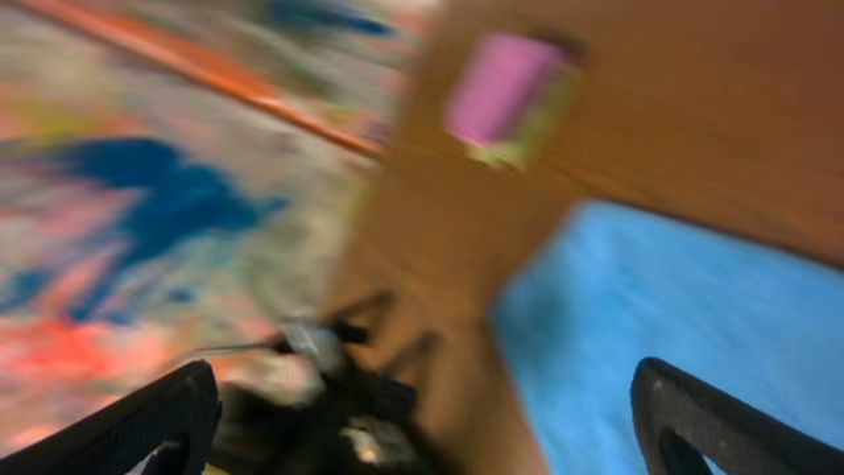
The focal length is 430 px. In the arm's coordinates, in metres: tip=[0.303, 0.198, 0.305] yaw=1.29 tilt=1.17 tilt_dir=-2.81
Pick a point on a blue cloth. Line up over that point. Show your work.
Blue cloth: pixel (640, 288)
Where the gripper would land: (833, 418)
Error right in the image ≈ -0.103 m
Error up in the image ≈ 0.112 m
Image right, in the arm's axes = (cos(yaw), sin(yaw)) = (cos(1.29), sin(1.29)) = (0.277, 0.961)
Image up, in the arm's axes = (-sin(yaw), cos(yaw)) = (-0.961, 0.277)
Move = error right × image right + error up × image up = -0.103 × (0.277, 0.961) + 0.112 × (-0.961, 0.277) = (-0.136, -0.068) m
Goal = tip + move = (0.303, 0.198) + (-0.136, -0.068) = (0.167, 0.130) m
Distance to move = √((-0.136)² + (-0.068)²) = 0.152 m
Lined up before the move (within 0.02 m)? 0.152 ≥ 0.02, so no
